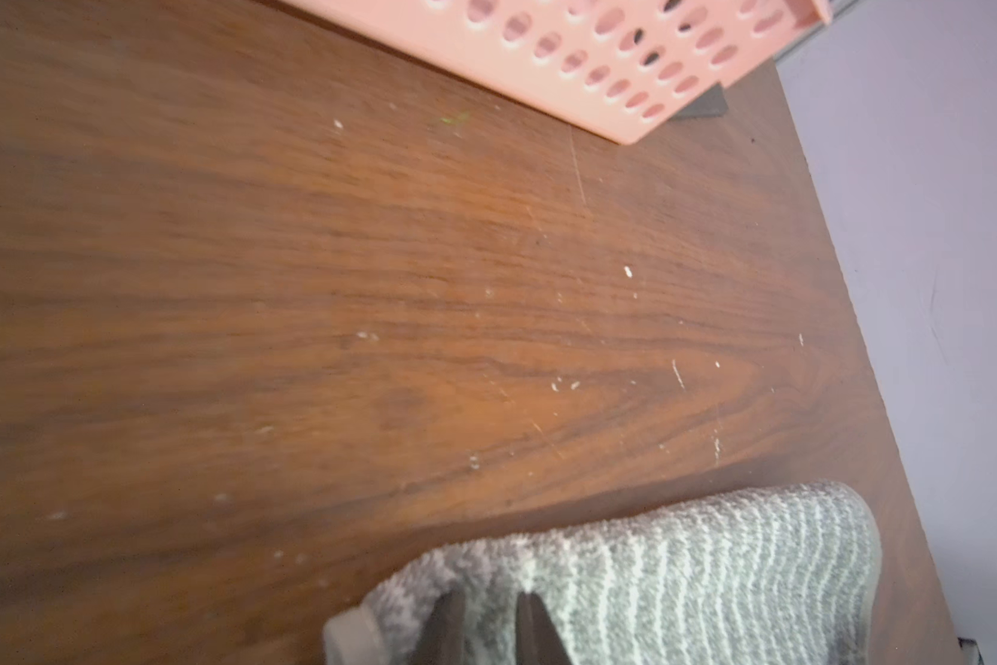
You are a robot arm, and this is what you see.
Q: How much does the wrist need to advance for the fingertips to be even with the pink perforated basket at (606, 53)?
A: 11.2 cm
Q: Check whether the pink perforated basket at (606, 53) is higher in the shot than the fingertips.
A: yes
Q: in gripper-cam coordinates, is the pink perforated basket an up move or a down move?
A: up
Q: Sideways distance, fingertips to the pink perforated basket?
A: right: 4.3 cm
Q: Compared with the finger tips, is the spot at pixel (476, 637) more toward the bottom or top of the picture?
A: bottom
